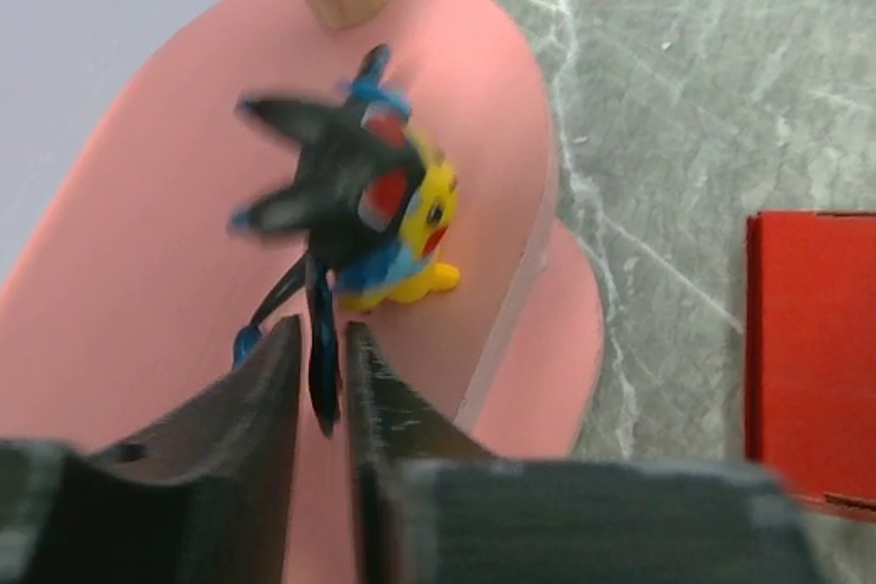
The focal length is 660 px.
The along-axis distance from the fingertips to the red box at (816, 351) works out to 65 mm.
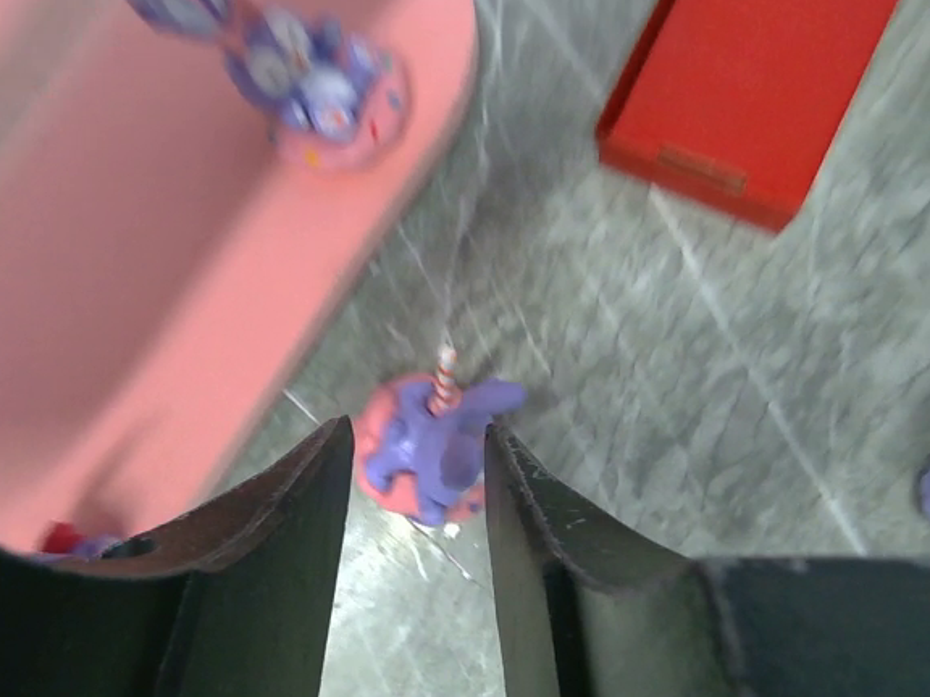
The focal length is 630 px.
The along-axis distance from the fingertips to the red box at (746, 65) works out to 168 mm.
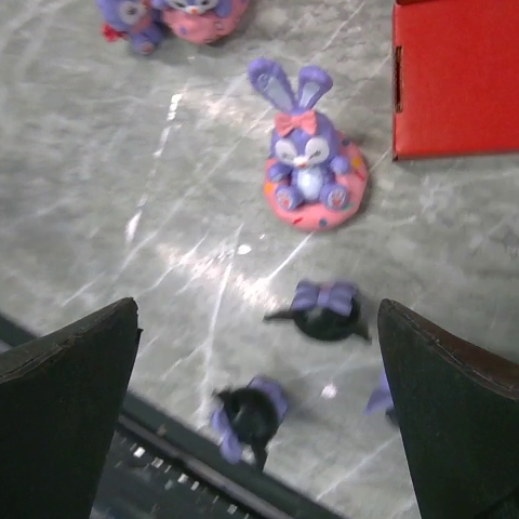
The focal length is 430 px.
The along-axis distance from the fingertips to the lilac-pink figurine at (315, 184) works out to 104 mm.
